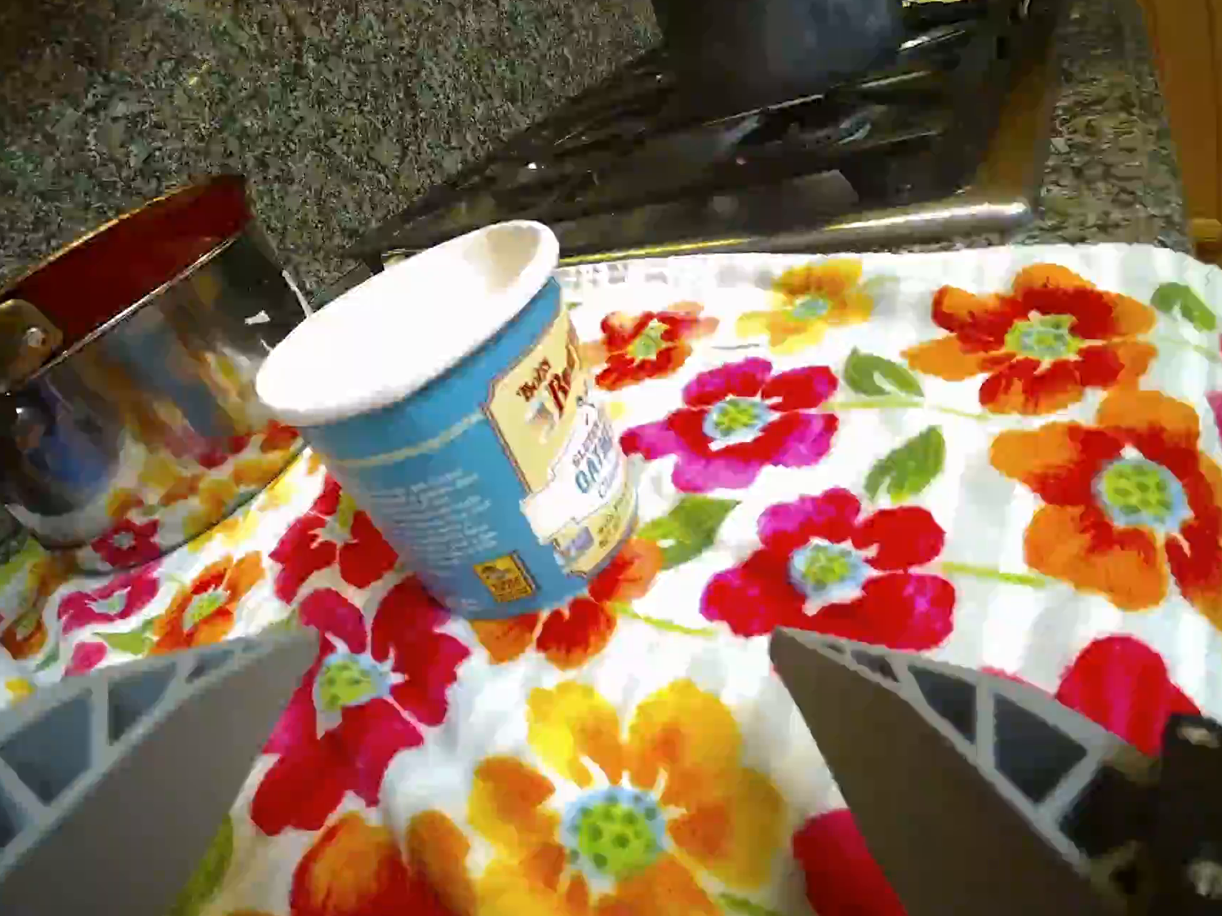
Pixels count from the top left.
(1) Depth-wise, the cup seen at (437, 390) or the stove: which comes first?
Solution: The cup.
